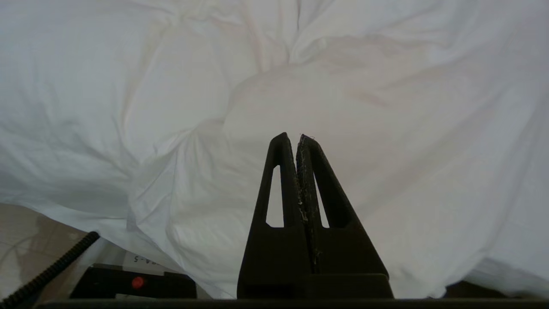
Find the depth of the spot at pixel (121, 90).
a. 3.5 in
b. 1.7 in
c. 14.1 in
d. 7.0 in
c
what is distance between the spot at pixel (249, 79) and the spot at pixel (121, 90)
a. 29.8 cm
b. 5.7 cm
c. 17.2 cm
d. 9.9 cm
c
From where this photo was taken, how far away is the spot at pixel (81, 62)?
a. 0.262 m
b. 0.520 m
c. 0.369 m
c
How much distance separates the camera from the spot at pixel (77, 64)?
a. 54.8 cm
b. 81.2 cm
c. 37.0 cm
c
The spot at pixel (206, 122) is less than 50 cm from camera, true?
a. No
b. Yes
b
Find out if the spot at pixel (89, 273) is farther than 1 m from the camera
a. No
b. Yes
a
